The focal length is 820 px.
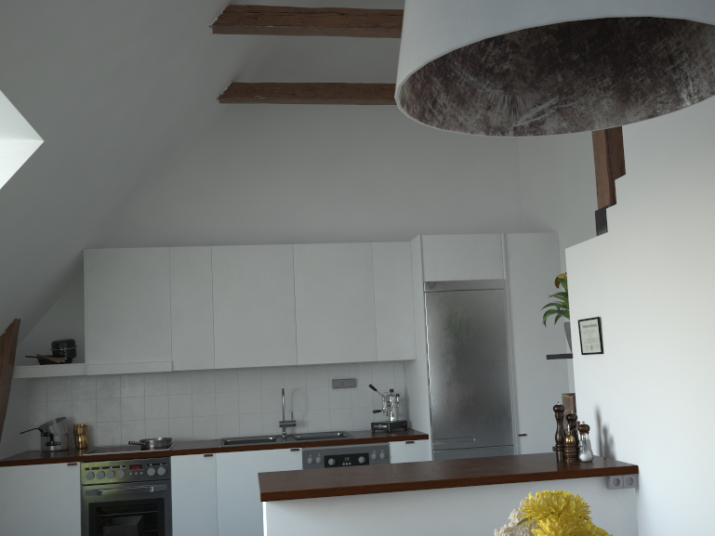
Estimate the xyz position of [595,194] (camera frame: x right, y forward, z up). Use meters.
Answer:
(1.61, 5.53, 0.50)

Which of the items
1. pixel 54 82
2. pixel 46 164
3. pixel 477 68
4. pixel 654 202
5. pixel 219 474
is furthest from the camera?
pixel 219 474

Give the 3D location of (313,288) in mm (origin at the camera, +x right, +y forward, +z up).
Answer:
(-326, 6189, -154)

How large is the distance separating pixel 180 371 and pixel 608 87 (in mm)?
5052

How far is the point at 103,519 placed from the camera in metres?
5.52

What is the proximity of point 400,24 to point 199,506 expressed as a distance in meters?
3.44

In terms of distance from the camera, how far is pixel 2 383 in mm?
5665

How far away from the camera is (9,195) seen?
417cm

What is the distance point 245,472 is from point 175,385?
1096mm

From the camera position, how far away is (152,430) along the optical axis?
635 centimetres

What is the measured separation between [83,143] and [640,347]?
3078mm

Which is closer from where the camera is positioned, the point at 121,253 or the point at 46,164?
the point at 46,164

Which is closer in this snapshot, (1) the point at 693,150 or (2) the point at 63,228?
(1) the point at 693,150

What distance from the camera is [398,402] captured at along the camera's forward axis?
644cm

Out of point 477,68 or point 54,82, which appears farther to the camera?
point 54,82

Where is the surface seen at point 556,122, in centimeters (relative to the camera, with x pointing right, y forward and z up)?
(48, 199, 35)

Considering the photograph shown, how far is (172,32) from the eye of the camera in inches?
179

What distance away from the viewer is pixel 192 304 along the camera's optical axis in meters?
6.05

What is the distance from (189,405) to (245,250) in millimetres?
1311

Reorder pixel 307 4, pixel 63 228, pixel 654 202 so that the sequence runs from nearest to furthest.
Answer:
pixel 654 202 < pixel 63 228 < pixel 307 4

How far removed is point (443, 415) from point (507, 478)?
2324 millimetres

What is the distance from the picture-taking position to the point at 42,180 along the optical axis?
14.5 feet

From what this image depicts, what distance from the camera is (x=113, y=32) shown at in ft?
12.8
